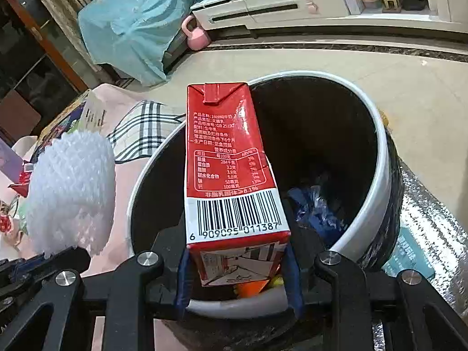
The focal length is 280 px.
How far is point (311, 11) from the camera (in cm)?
118.3
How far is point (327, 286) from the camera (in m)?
0.067
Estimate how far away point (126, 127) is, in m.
0.407
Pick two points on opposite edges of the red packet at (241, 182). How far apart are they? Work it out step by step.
Real size: about 3.1 cm
Edge pixels: (185, 186), (274, 181)
Apparent size = sqrt((274 - 185)^2 + (186 - 181)^2) = 89 px
